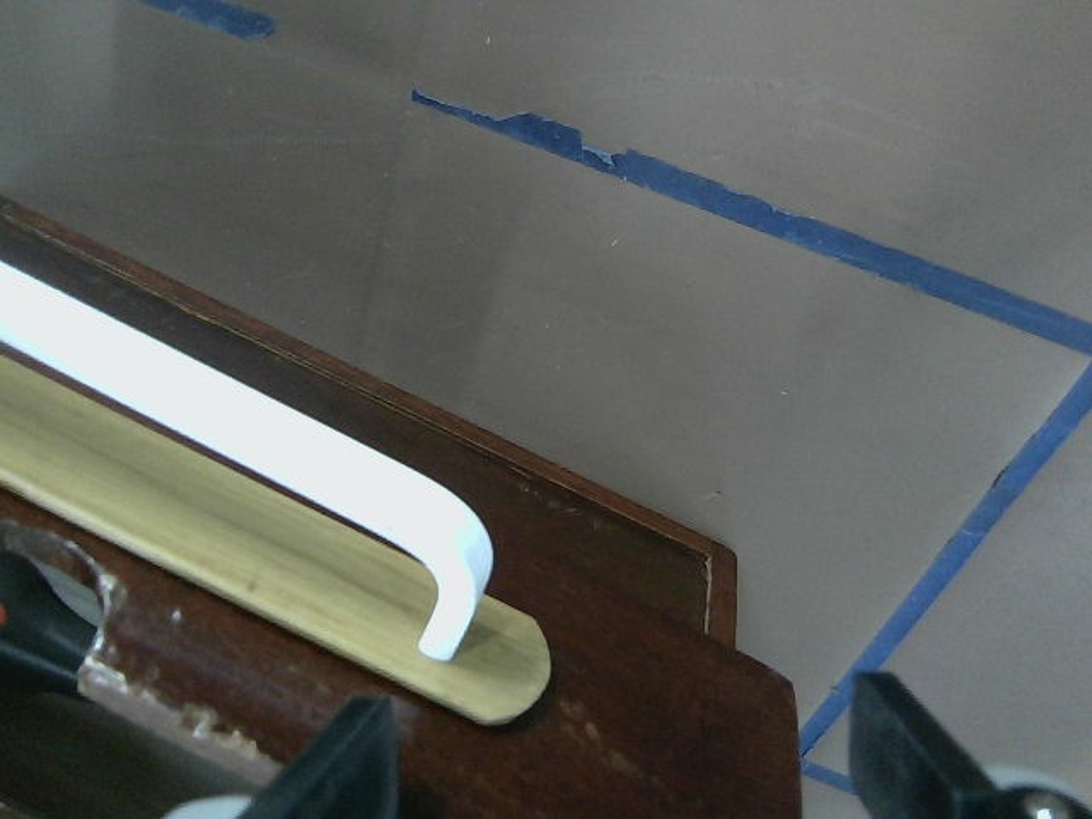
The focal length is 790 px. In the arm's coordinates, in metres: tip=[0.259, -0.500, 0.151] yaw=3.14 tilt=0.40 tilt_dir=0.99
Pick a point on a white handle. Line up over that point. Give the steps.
White handle: pixel (188, 396)
Spot straight below the gripper: (674, 385)
Error right in the picture: about -0.075 m
Error up in the picture: about 0.064 m
Picture right, in the arm's axes = (cos(yaw), sin(yaw)) = (cos(3.14), sin(3.14)) = (-1.000, 0.002)
Picture up, in the arm's axes = (-sin(yaw), cos(yaw)) = (-0.002, -1.000)
Move = error right * picture right + error up * picture up = -0.075 * (-1.000, 0.002) + 0.064 * (-0.002, -1.000) = (0.075, -0.064) m
Goal = tip + move = (0.259, -0.500) + (0.075, -0.064) = (0.334, -0.564) m
Length of the move = sqrt(0.075^2 + (-0.064)^2) = 0.099 m
Lined up already (within 0.02 m)? 0.099 >= 0.02, so no
